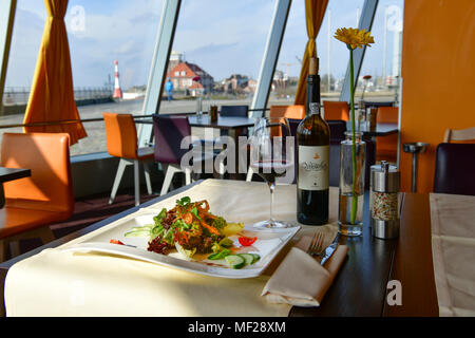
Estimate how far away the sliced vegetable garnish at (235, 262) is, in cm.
71.0
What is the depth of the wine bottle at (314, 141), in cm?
91.0
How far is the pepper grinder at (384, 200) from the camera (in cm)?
87.4
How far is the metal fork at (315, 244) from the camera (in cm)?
78.3
